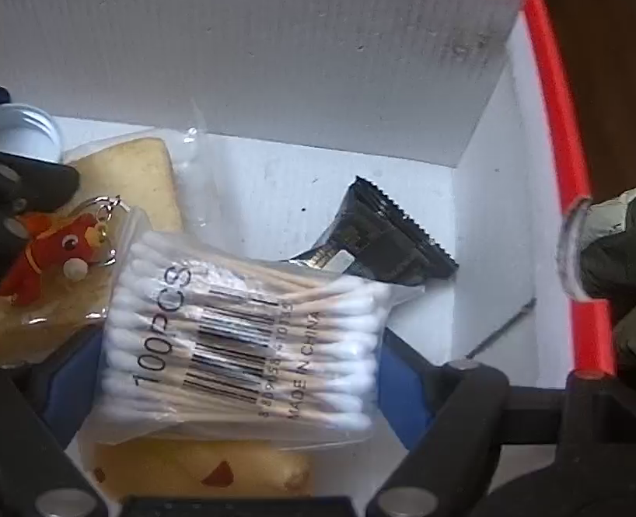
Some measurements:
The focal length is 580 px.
depth from camera for the spot at (x=618, y=126)
Measure in millimeters. Use a full sentence.
=> The spot at (x=618, y=126) lies at roughly 1346 mm from the camera.
How far is the spot at (x=138, y=43) away from the spot at (x=140, y=162) in millimeters? Use a full sentence.
=> The real-world distance between the spot at (x=138, y=43) and the spot at (x=140, y=162) is approximately 49 mm.
How far back from the spot at (x=317, y=378) is the spot at (x=504, y=164) along the optical axis in millimeters? Use a full sentence.
=> The difference in camera distance, the spot at (x=504, y=164) minus the spot at (x=317, y=378), is 69 mm.
Is the gap between the camera and the spot at (x=45, y=82) smaller than 100 mm? True or false?
=> False
